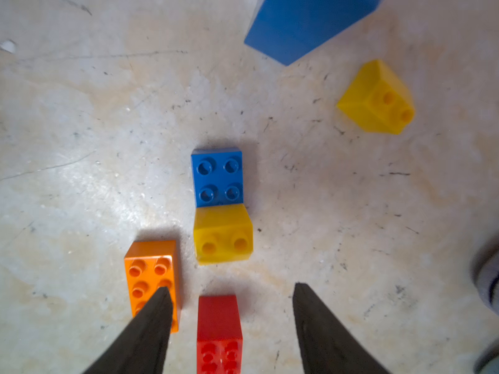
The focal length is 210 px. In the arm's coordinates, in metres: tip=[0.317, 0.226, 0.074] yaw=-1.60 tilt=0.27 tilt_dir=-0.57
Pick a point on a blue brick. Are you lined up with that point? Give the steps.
Blue brick: at (217, 165)
Spot straight below the gripper: (219, 231)
Error right in the image ≈ -0.002 m
Error up in the image ≈ 0.051 m
Image right, in the arm's axes = (cos(yaw), sin(yaw)) = (cos(-1.60), sin(-1.60)) = (-0.029, -1.000)
Image up, in the arm's axes = (-sin(yaw), cos(yaw)) = (1.000, -0.029)
Move = error right × image right + error up × image up = -0.002 × (-0.029, -1.000) + 0.051 × (1.000, -0.029) = (0.051, 0.001) m
Target = tip + move = (0.317, 0.226) + (0.051, 0.001) = (0.368, 0.227) m
Length of the move = √(0.051² + 0.001²) = 0.051 m
Lined up (within 0.02 m)? 0.051 ≥ 0.02, so no
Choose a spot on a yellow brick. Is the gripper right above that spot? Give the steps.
Yellow brick: at (223, 227)
Spot straight below the gripper: (219, 231)
Error right in the image ≈ -0.002 m
Error up in the image ≈ 0.024 m
Image right, in the arm's axes = (cos(yaw), sin(yaw)) = (cos(-1.60), sin(-1.60)) = (-0.029, -1.000)
Image up, in the arm's axes = (-sin(yaw), cos(yaw)) = (1.000, -0.029)
Move = error right × image right + error up × image up = -0.002 × (-0.029, -1.000) + 0.024 × (1.000, -0.029) = (0.024, 0.001) m
Target = tip + move = (0.317, 0.226) + (0.024, 0.001) = (0.341, 0.227) m
Length of the move = √(0.024² + 0.001²) = 0.024 m
Lined up (within 0.02 m)? 0.024 ≥ 0.02, so no
